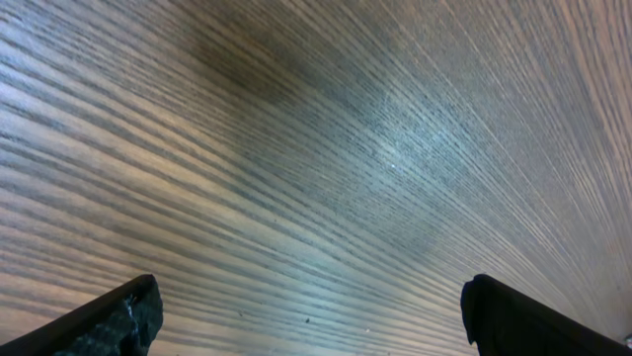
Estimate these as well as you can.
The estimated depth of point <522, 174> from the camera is 17.7 centimeters.
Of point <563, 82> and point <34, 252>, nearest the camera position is point <34, 252>.
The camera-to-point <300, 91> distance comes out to 11.1 centimeters.
